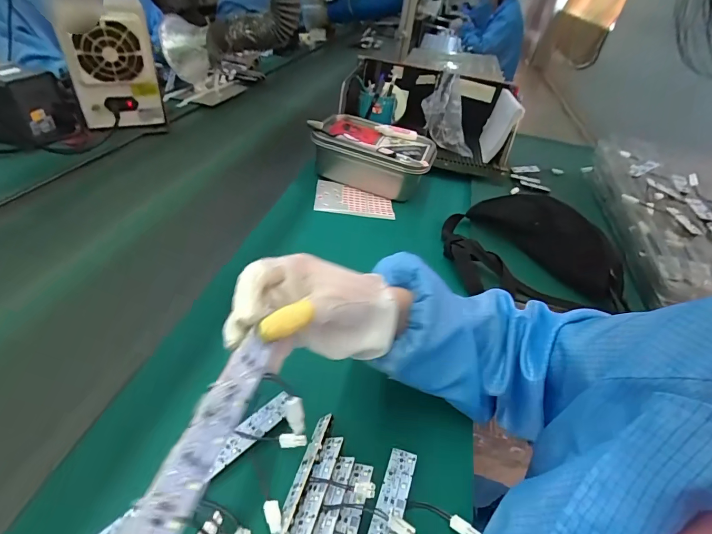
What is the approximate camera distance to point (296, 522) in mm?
307

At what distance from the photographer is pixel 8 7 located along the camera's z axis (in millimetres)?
973

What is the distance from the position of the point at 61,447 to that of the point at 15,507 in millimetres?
62

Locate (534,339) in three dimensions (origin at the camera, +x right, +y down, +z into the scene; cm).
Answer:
(18.2, 7.4, 37.8)

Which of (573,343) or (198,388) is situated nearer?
(573,343)

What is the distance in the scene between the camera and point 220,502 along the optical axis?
31.7 cm

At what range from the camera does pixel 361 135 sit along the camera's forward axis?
2.516ft

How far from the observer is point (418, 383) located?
34.6 cm

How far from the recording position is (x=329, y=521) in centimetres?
30.6

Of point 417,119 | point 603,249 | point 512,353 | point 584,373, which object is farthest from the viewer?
point 417,119

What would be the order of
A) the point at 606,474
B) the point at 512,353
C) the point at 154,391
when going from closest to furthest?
the point at 606,474 → the point at 512,353 → the point at 154,391

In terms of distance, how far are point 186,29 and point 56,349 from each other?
0.900 m

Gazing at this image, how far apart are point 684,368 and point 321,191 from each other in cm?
62.2

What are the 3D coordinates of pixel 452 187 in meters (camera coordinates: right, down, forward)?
(0.220, -0.182, 0.850)

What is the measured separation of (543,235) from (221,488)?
0.571 meters

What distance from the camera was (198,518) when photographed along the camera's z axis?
0.302 m

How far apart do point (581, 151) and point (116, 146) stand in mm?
1223

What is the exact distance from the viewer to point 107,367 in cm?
46.9

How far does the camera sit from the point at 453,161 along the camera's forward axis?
879 millimetres

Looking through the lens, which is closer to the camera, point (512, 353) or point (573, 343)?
point (573, 343)

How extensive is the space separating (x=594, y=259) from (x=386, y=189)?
1.272 feet

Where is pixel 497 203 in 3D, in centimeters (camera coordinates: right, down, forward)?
(26.4, -11.9, 69.1)

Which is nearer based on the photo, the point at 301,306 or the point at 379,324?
the point at 301,306
